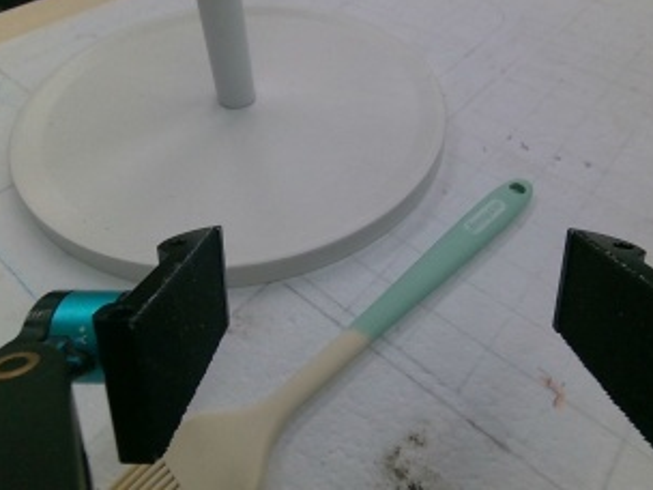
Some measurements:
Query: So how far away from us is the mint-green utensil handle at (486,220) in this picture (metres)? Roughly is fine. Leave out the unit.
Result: 0.19
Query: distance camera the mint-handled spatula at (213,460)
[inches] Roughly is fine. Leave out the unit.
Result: 5
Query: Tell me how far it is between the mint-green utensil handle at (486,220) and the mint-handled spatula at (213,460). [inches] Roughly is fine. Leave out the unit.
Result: 5
